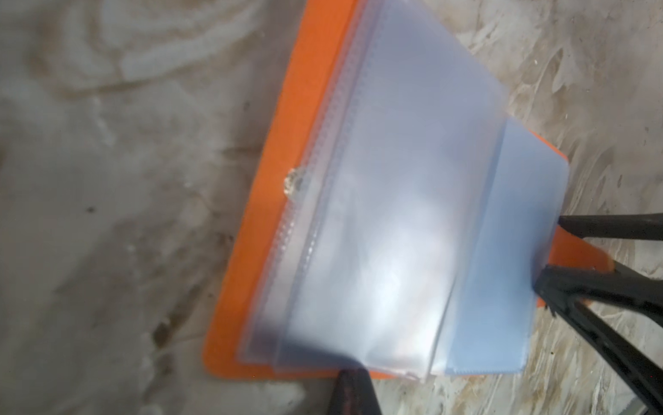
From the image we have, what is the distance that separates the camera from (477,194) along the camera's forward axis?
10.5cm

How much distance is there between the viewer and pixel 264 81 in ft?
0.258

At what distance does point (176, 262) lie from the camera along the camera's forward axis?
7.1 cm

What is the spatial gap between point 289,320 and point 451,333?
6.6cm

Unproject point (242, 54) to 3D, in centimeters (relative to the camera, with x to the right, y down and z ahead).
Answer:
(-2.2, -3.5, 7.5)

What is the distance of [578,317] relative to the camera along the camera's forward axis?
0.119 metres

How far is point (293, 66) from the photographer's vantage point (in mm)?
73

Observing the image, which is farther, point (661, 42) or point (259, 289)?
point (661, 42)

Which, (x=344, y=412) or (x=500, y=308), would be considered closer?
(x=344, y=412)

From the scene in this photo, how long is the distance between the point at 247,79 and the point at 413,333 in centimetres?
8.8

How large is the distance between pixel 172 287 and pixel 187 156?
0.029 meters

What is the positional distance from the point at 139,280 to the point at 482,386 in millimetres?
152

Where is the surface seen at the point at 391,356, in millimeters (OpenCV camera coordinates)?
(20, 46, 92)

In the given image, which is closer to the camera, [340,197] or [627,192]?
[340,197]

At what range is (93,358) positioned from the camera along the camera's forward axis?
65mm

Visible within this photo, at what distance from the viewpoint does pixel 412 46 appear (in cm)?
8.4

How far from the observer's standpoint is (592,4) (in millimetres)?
157

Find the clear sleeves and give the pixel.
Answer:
(390, 221)
